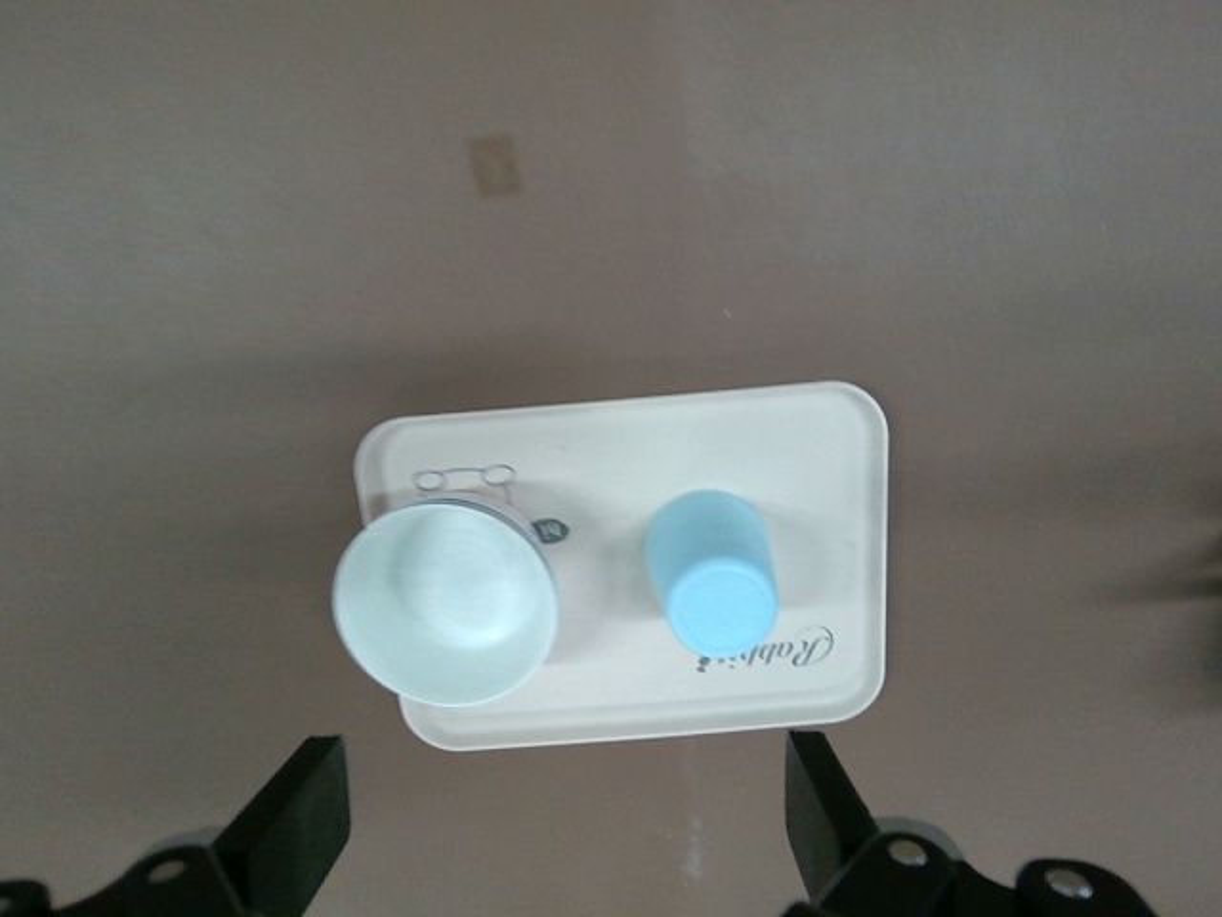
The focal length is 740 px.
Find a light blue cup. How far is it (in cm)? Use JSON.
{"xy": [707, 539], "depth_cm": 38.0}
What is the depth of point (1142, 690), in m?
0.48
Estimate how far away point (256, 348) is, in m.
0.42
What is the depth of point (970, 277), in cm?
40.6
